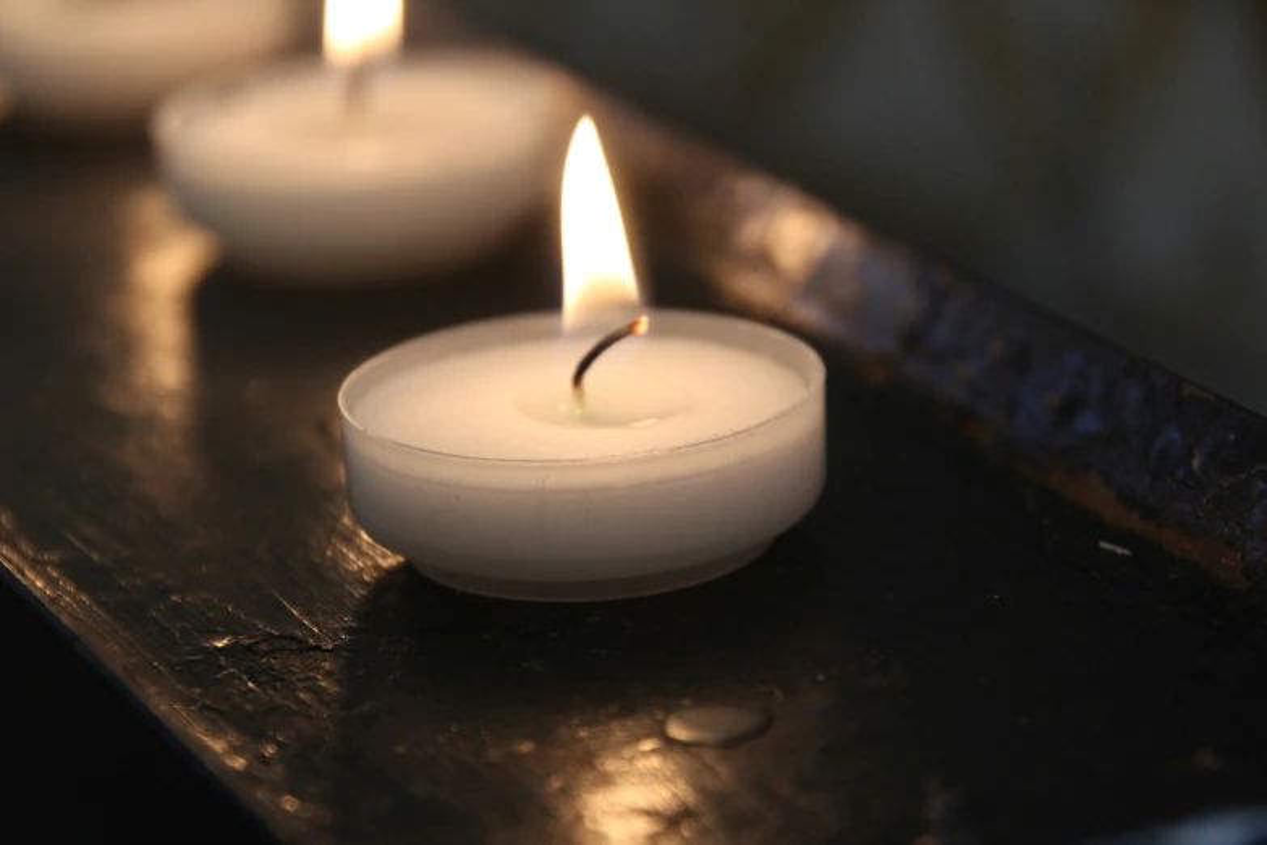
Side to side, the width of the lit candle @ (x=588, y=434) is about 4 cm.
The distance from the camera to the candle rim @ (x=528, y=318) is 25 cm.
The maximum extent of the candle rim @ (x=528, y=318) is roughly 4 cm.
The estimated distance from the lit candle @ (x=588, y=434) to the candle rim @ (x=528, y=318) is 3 cm.
